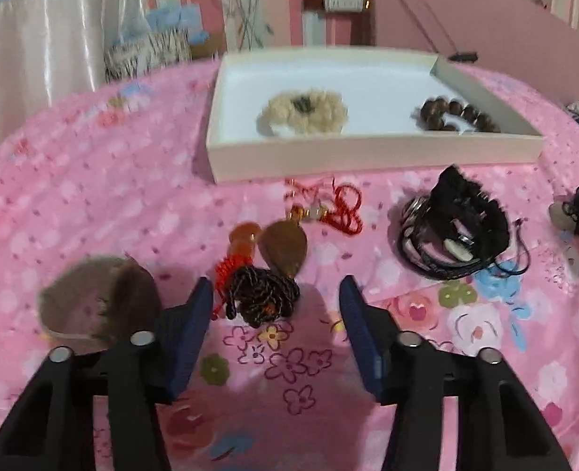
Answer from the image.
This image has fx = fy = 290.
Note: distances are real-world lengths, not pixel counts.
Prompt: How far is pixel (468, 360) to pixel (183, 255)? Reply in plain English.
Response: It comes to 15.1cm.

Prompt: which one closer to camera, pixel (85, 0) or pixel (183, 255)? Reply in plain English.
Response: The closer one is pixel (183, 255).

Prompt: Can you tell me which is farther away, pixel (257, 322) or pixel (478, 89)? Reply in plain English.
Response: That would be pixel (478, 89).

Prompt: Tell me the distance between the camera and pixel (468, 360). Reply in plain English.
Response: Its depth is about 7.2cm.

